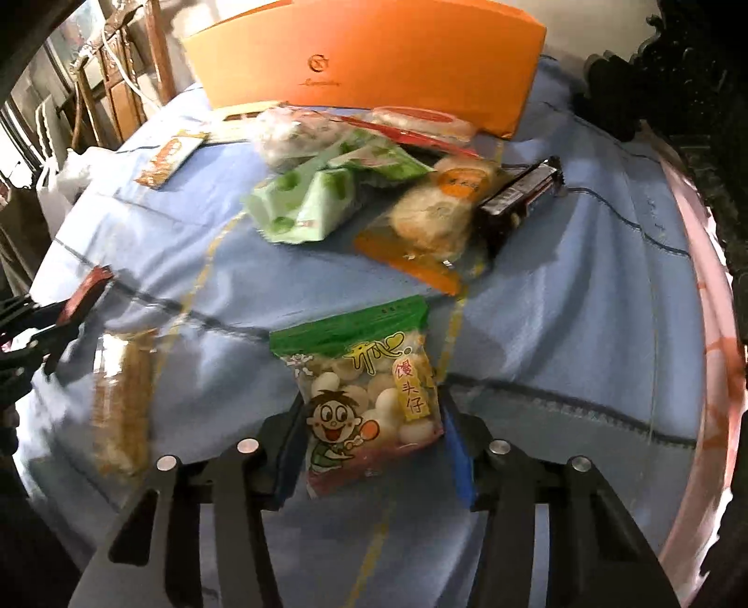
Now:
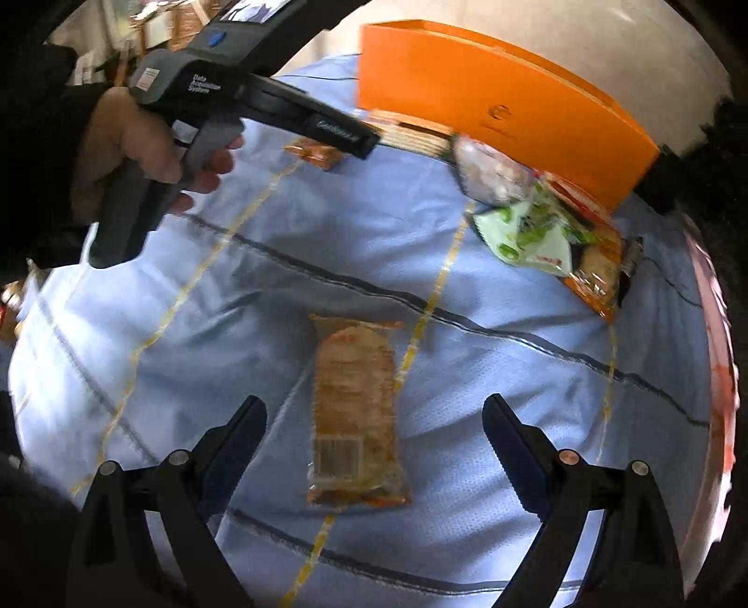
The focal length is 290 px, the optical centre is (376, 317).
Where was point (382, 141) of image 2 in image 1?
[209, 142]
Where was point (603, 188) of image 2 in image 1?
[481, 105]
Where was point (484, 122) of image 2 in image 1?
[307, 82]
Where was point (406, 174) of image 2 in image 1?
[213, 170]
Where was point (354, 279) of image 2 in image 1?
[141, 290]
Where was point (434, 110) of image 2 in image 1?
[261, 89]
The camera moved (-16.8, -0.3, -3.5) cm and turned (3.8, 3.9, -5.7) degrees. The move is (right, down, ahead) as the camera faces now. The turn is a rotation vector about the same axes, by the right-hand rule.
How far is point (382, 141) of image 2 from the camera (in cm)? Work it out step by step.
In image 1: (209, 142)
Lens distortion: too large to triangulate
Estimated depth ≈ 24.7 cm
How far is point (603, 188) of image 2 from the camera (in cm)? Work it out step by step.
In image 1: (481, 105)
Lens distortion: too large to triangulate
Estimated depth ≈ 22.4 cm
